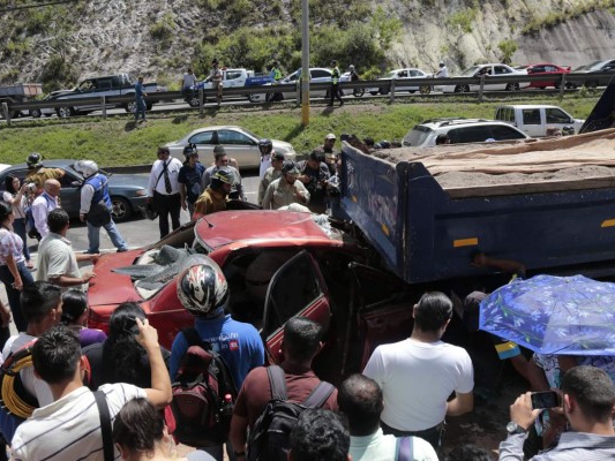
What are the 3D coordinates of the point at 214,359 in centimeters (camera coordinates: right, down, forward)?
(-51, 70, 343)

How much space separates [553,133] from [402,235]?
24.0ft

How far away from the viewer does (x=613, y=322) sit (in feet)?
10.9

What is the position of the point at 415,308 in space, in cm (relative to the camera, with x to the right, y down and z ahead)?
(60, 43, 345)

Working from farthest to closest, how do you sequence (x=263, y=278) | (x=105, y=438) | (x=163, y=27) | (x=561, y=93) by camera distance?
(x=163, y=27)
(x=561, y=93)
(x=263, y=278)
(x=105, y=438)

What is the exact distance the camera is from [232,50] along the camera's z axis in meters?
36.5

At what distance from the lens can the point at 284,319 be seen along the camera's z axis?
4877 mm

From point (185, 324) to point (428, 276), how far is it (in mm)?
1935

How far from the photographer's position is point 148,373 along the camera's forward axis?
3.35 m

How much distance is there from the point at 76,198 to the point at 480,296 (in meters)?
9.48

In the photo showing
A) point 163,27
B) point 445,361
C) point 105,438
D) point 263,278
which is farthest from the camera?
point 163,27

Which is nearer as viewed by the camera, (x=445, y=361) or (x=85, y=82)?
(x=445, y=361)

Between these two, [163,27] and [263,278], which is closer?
[263,278]

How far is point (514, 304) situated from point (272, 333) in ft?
6.10

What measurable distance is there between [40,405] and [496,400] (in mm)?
3681

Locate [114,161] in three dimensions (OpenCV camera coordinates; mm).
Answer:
(-5913, -2107, 19338)

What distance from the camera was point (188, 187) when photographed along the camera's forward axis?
30.9ft

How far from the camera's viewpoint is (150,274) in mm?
5584

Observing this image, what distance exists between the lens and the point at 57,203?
793 centimetres

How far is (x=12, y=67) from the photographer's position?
3859 cm

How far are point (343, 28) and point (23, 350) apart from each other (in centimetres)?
3762

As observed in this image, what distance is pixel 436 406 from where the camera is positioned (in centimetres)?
339

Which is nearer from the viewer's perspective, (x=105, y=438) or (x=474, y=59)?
(x=105, y=438)
